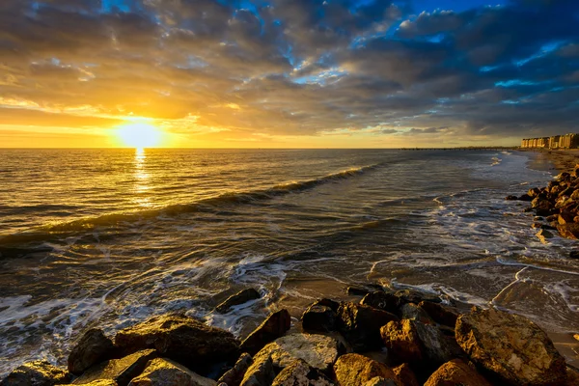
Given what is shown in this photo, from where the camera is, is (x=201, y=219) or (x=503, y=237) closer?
(x=503, y=237)

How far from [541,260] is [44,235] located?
20.0 m

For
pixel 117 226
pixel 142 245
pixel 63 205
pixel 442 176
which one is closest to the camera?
pixel 142 245

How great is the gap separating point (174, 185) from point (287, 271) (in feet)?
86.5

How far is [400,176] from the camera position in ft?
140

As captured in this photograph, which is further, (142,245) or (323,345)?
(142,245)

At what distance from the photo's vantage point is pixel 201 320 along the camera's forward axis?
684cm

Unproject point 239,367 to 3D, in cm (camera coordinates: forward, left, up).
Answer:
(439, 72, -252)

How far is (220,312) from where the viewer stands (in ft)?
23.5

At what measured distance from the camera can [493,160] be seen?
261ft

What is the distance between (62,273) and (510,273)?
46.5 ft

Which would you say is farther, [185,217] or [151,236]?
[185,217]

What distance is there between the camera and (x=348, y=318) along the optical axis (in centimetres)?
594

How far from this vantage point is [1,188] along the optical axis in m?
29.0

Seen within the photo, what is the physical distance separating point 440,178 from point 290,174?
809 inches

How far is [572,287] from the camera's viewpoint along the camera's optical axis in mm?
8102

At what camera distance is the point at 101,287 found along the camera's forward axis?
28.9ft

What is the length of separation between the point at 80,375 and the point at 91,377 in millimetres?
466

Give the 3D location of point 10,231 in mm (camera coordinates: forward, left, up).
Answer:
(14594, 13456, -1836)

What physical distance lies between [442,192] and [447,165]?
4343 centimetres

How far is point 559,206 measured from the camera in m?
17.3

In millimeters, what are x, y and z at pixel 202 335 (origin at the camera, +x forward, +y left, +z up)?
(5211, 1502, -2448)

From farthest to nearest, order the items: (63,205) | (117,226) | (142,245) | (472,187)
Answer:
(472,187) > (63,205) > (117,226) > (142,245)
